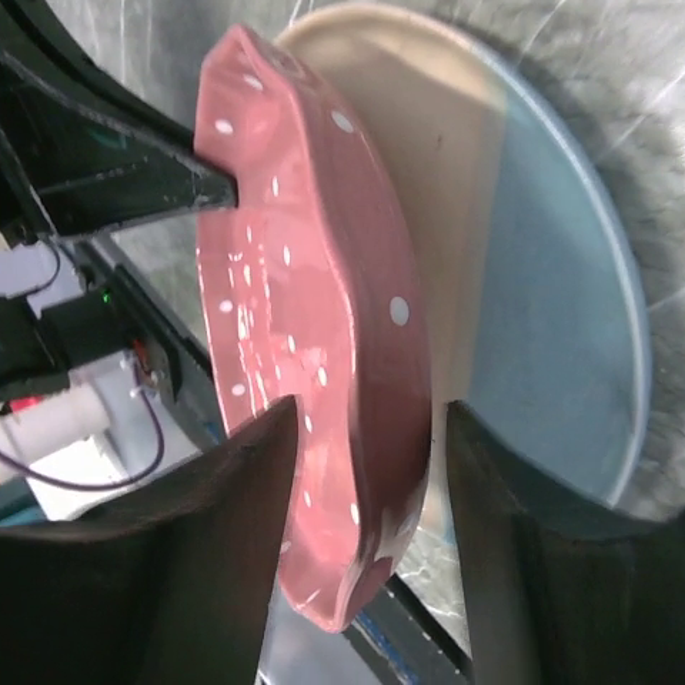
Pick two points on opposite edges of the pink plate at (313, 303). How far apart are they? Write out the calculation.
Physical size ≈ 15.6 cm
Edge pixels: (273, 48), (359, 608)
Apparent size = sqrt((359 - 273)^2 + (608 - 48)^2) = 567 px
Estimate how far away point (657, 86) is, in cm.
12.5
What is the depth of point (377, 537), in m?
0.14
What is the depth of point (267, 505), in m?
0.12
